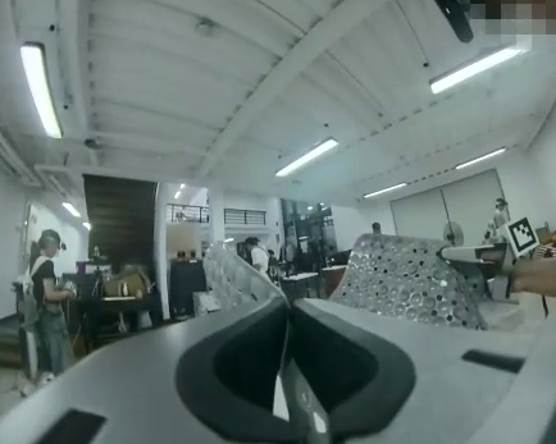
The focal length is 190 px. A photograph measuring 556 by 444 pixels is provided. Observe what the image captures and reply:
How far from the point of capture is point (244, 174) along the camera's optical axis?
3856 mm

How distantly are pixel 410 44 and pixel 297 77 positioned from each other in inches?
45.44

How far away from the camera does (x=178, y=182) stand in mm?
3239

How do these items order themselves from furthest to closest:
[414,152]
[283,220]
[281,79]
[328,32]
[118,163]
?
[283,220] > [414,152] > [118,163] > [281,79] > [328,32]

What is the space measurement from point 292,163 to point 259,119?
84.5 centimetres

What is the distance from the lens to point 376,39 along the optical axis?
3.737 feet

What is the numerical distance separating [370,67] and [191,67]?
1726mm

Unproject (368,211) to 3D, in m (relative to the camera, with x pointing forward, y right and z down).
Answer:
(6.162, 3.057, -0.321)

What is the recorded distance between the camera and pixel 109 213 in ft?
10.084

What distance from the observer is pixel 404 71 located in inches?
57.29

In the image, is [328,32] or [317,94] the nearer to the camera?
[328,32]

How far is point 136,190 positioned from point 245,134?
2412mm

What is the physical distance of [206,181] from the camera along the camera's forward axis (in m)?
3.526

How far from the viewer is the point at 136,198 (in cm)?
328.9

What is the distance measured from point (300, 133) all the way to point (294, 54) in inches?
52.97

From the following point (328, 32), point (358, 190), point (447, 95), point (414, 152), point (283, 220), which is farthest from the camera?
point (283, 220)

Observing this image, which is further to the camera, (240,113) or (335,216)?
(335,216)

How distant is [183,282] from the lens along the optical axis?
313.7 centimetres

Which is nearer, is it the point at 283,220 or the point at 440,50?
the point at 440,50

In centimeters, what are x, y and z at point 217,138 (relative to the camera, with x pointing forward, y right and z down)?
(251.7, -86.4, -115.4)

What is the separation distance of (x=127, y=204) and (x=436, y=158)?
6666 millimetres

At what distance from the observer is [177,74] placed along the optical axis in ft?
4.625

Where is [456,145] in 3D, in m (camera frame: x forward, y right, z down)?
(2.964, 3.771, -1.573)
